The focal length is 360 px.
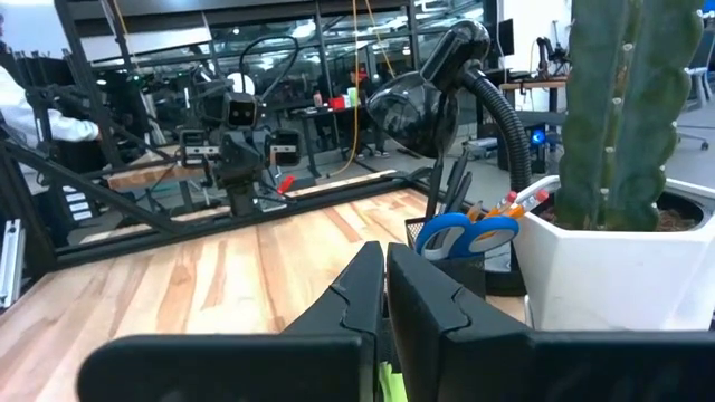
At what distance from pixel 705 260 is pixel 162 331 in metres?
0.499

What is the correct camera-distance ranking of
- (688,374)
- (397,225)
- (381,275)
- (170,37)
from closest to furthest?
(688,374) < (381,275) < (397,225) < (170,37)

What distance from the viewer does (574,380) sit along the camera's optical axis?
1.44 inches

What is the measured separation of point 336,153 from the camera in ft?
15.187

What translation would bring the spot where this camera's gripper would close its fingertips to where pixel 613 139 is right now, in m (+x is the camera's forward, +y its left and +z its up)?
(0.124, -0.157, 0.057)

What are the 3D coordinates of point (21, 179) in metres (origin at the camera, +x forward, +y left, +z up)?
(0.610, 0.564, 0.033)

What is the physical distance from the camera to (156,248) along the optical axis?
0.695 m

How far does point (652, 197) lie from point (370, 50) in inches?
183.70

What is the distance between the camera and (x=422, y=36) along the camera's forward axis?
4541 mm

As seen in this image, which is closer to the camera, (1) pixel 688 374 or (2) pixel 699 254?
(1) pixel 688 374

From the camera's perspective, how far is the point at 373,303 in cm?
6.8

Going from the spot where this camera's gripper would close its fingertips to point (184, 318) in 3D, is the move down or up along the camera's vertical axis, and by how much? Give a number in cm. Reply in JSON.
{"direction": "down", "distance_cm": 12.8}

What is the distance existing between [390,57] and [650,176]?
467.5cm

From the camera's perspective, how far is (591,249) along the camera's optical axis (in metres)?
0.230

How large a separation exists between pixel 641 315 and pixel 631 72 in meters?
0.156

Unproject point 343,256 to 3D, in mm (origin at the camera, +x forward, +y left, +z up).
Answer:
(553, 18, -87)

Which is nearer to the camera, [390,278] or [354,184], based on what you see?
[390,278]

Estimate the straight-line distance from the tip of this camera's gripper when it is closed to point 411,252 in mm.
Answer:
15

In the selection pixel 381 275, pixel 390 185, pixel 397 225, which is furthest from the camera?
pixel 390 185

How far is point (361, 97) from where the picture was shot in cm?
449.1

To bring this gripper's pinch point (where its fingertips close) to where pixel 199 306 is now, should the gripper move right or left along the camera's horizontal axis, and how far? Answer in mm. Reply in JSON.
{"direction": "left", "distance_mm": 211}

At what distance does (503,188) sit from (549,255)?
306.7cm

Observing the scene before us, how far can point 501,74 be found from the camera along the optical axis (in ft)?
12.571

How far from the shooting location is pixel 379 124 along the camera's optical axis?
0.470 metres

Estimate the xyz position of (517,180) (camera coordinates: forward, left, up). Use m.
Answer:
(0.379, -0.170, 0.020)

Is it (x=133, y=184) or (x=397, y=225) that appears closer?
(x=397, y=225)

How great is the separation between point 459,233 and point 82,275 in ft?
2.165
